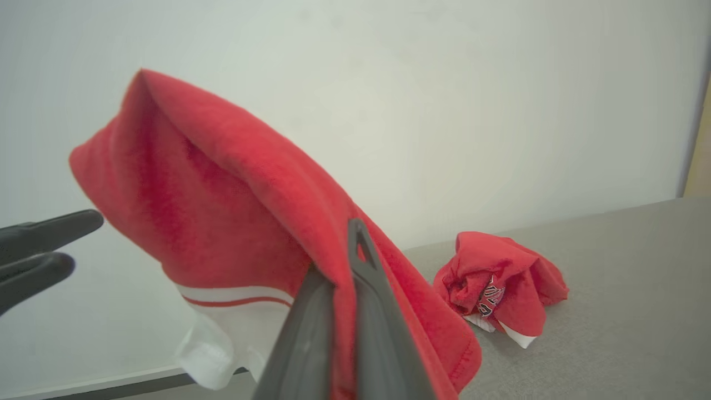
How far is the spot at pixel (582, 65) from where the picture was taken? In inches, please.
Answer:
25.5 in
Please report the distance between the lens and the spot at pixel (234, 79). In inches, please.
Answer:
20.7 in
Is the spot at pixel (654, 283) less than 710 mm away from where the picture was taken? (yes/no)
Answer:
yes
